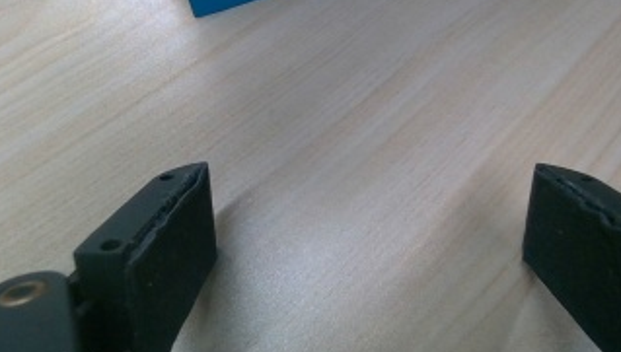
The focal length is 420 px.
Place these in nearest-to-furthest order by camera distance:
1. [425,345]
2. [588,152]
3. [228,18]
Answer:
[425,345]
[588,152]
[228,18]

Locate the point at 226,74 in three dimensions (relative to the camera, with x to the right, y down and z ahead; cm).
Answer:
(-2.7, -3.3, 13.6)

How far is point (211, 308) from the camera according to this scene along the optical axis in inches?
4.05

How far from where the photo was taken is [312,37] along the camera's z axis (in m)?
0.143

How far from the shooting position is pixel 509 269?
0.106 metres

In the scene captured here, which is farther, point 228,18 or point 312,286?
point 228,18

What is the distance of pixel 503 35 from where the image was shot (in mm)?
143

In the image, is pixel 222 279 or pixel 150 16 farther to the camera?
pixel 150 16

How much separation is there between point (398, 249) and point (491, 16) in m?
0.096

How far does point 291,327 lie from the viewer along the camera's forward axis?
10.0 cm

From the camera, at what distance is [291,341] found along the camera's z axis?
0.099 m

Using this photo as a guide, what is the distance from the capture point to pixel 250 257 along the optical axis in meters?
0.108

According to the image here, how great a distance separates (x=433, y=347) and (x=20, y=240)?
106 millimetres

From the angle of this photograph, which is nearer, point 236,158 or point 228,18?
point 236,158

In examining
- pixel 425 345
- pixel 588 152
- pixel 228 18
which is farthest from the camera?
pixel 228 18

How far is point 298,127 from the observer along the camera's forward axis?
0.127 metres

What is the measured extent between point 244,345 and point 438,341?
4.5cm

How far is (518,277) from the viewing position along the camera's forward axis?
0.105 metres

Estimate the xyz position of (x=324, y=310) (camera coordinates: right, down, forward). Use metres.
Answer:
(0.003, 0.032, 0.102)

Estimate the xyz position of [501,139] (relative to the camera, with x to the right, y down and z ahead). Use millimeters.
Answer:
(57, -11, 124)

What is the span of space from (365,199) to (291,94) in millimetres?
42

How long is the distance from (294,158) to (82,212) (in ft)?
0.191

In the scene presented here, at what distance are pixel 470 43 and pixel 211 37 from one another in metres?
0.088
